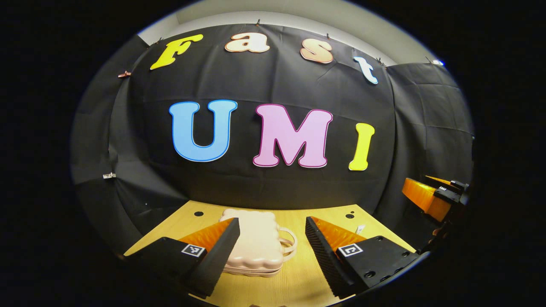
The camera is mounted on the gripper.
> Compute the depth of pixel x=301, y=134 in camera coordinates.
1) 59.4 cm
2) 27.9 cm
1
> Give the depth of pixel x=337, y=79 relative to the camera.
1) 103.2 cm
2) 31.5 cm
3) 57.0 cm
3
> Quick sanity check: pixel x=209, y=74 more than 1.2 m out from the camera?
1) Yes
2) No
2
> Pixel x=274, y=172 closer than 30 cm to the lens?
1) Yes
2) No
2
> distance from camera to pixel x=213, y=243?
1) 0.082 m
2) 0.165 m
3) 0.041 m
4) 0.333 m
1
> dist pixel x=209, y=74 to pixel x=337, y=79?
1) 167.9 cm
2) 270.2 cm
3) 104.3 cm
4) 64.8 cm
4
